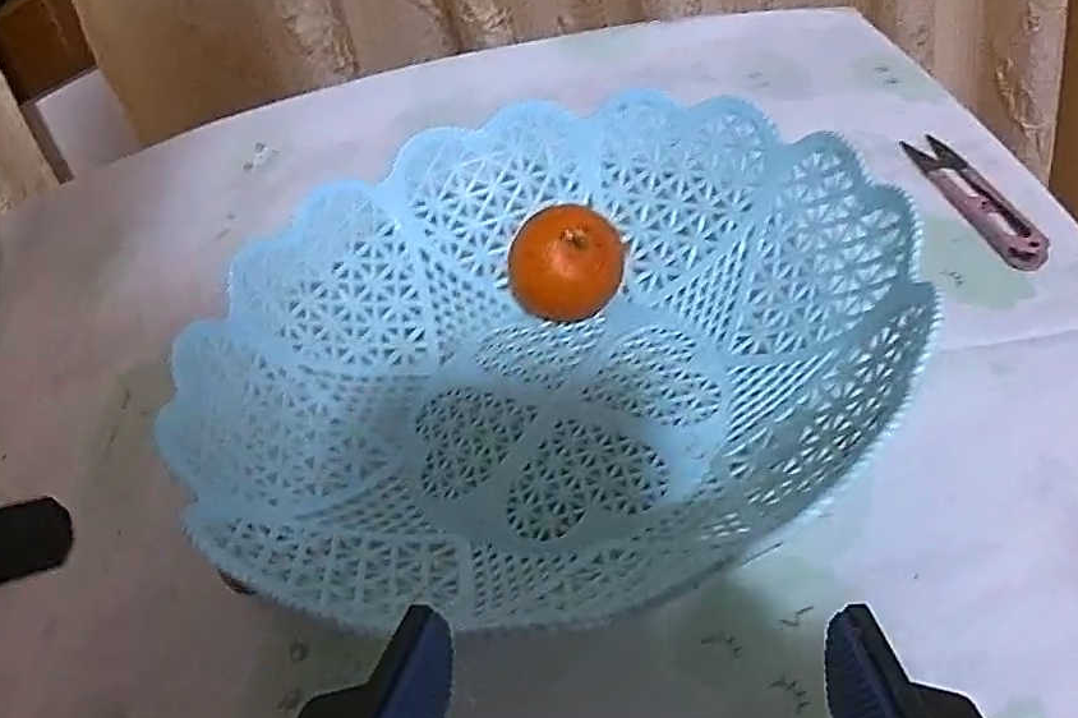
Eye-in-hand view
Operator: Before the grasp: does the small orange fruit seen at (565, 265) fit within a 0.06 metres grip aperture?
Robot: Yes.
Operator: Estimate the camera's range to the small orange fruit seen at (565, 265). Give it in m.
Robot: ~0.248 metres.
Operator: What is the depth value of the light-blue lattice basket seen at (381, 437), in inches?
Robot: ~9.4 inches.
